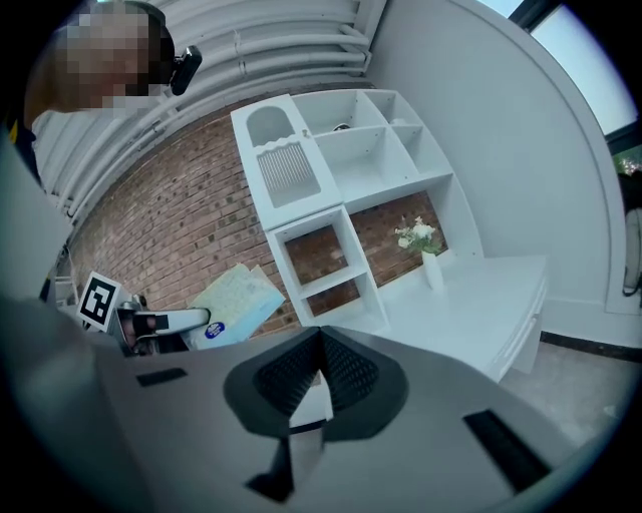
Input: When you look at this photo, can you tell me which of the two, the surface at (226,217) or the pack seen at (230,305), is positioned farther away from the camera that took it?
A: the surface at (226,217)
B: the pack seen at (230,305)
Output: A
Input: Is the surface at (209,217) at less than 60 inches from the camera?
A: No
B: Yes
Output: B
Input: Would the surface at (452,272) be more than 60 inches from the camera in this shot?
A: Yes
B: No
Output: B
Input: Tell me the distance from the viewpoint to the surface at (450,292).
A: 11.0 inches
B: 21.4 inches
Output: B
